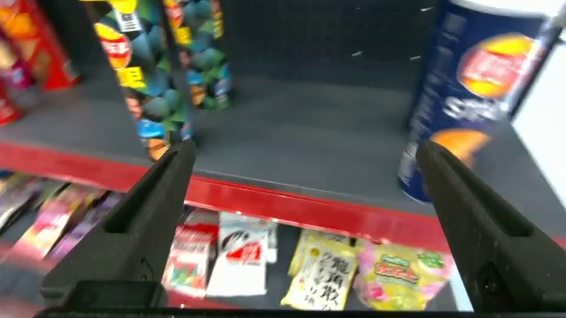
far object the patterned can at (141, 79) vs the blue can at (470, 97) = The patterned can
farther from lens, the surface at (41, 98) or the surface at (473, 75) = The surface at (41, 98)
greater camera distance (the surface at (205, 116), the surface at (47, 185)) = The surface at (47, 185)
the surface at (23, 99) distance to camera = 0.564 m
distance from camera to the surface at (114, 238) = 0.078 m
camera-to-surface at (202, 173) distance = 0.375 m
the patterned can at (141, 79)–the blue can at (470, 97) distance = 0.302 m
